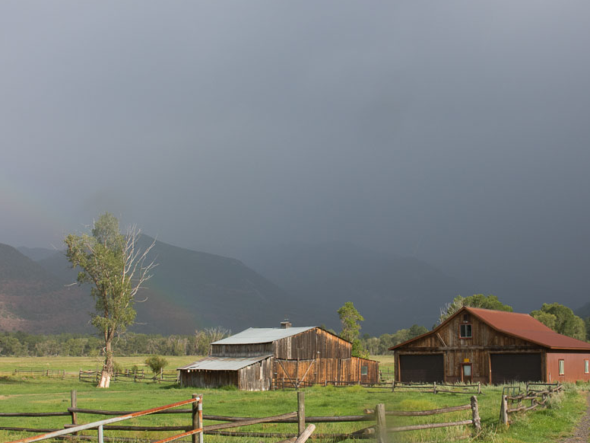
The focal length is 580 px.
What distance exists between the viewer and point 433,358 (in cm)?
5258

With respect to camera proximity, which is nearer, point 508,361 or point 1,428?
point 1,428

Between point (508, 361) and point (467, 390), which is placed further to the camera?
point (508, 361)

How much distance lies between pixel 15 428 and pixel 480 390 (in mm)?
30414

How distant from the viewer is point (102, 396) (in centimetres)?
3963

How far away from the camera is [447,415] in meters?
19.3

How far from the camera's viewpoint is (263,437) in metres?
15.2

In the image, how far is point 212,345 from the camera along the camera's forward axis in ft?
200

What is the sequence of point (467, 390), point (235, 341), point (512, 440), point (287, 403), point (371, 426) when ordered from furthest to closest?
point (235, 341)
point (467, 390)
point (287, 403)
point (512, 440)
point (371, 426)

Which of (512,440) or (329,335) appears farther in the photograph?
(329,335)

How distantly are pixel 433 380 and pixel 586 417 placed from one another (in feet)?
98.8

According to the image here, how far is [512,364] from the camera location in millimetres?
48125

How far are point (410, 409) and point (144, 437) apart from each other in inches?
314

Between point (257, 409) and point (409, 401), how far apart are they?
50.0 feet

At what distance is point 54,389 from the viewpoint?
47.4m

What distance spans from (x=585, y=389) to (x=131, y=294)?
4307 cm

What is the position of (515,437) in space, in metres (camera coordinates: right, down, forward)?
(6.08, 5.96, 16.04)

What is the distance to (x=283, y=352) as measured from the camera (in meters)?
54.0

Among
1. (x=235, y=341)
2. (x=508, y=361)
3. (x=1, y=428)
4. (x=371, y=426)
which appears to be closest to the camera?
(x=371, y=426)

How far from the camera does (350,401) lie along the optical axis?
31317mm

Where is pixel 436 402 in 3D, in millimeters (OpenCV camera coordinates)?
(7307, 9356, 29992)

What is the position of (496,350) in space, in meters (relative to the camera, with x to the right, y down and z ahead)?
(16.73, 10.81, 48.86)

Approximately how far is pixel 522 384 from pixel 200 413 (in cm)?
4163
